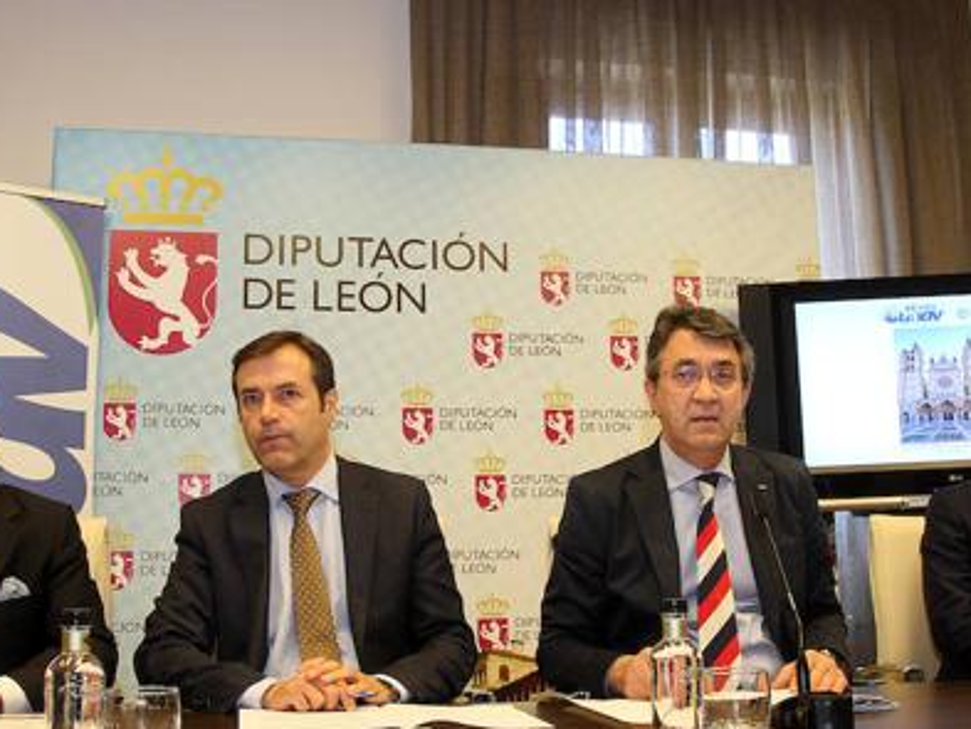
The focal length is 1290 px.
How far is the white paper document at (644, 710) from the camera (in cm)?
203.5
